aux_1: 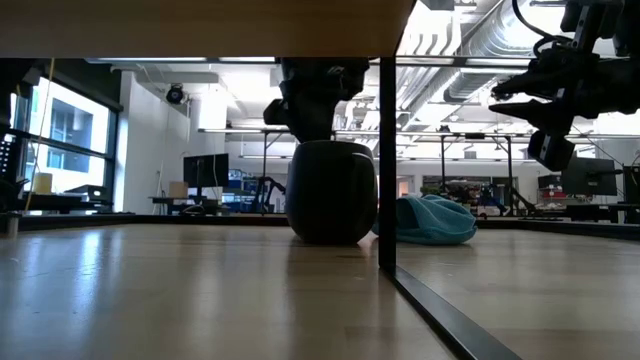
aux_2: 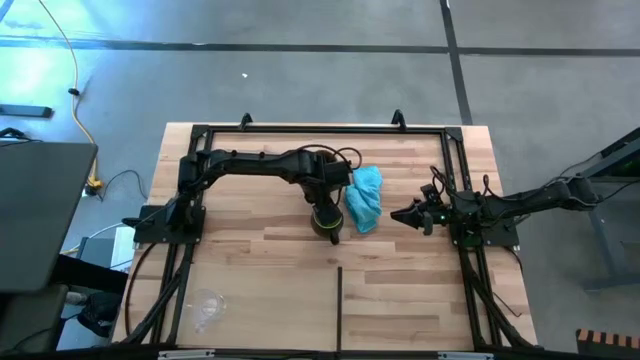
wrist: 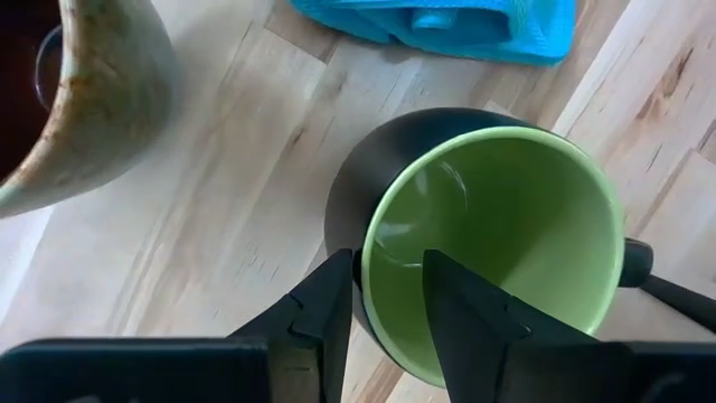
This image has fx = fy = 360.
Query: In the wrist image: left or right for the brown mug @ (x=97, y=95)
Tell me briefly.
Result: Left!
